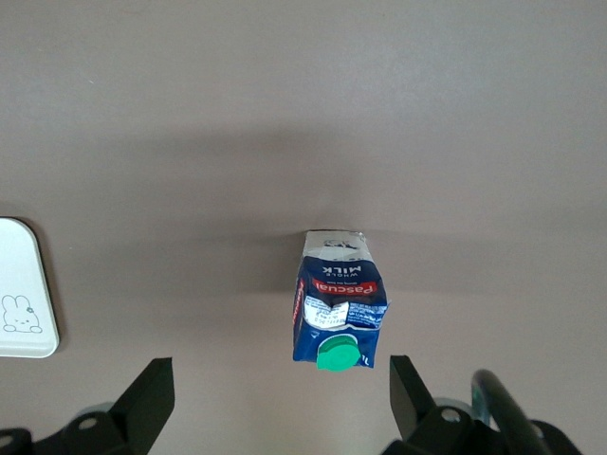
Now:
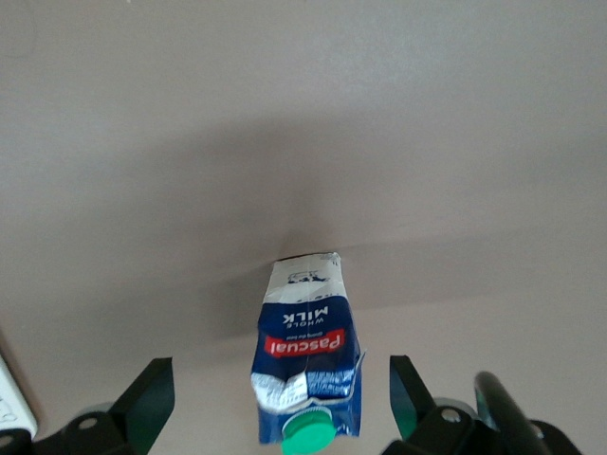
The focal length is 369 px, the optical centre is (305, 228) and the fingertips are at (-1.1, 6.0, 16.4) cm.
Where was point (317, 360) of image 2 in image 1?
[355, 298]
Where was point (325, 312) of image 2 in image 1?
[359, 269]
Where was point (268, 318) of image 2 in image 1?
[311, 266]
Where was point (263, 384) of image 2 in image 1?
[314, 305]
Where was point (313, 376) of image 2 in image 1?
[354, 306]
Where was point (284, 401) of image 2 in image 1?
[328, 321]
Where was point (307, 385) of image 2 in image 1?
[348, 312]
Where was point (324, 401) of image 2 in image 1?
[358, 328]
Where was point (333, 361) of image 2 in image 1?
[369, 299]
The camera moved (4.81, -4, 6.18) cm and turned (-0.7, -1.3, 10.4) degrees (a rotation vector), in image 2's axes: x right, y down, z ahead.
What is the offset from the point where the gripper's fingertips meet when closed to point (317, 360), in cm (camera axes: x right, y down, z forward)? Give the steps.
In image 1: (355, 298)
Lens distortion: small
Corrected for the turn = (355, 298) rotated by (0.7, 1.3, -10.4) degrees = (375, 283)
Disparity in y = 283 - 360 = -77 px
Pixels from centre = 283 - 228 = 55 px
Depth = (focal length * move down - pixels from centre * move ahead) / disparity = (369 * (-4) - 55 * 6.18) / (-77) = (-1476 - 339.9) / (-77) = -1815.9 / (-77) = 23.6 cm
Right of the camera = (x - centre x) * depth / focal length = (317 - 305) * 23.6 / 369 = 0.8 cm
Down from the camera = (y - centre y) * depth / focal length = (360 - 228) * 23.6 / 369 = 8.4 cm
Offset = (right, down, depth) - fingertips = (0.8, 8.4, 23.6) - (-1.1, 6.0, 16.4) = (1.9, 2.4, 7.2) cm
Between the fingers? no
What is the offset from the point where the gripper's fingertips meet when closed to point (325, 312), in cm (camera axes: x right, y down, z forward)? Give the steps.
In image 1: (359, 269)
Lens distortion: small
Corrected for the turn = (359, 269) rotated by (0.7, 1.3, -10.4) degrees = (374, 253)
Disparity in y = 253 - 312 = -59 px
Pixels from centre = 253 - 228 = 25 px
Depth = (focal length * move down - pixels from centre * move ahead) / disparity = (369 * (-4) - 25 * 6.18) / (-59) = (-1476 - 154.5) / (-59) = -1630.5 / (-59) = 27.6 cm
Right of the camera = (x - centre x) * depth / focal length = (325 - 305) * 27.6 / 369 = 1.5 cm
Down from the camera = (y - centre y) * depth / focal length = (312 - 228) * 27.6 / 369 = 6.3 cm
Offset = (right, down, depth) - fingertips = (1.5, 6.3, 27.6) - (-1.1, 6.0, 16.4) = (2.6, 0.3, 11.2) cm
Between the fingers? no
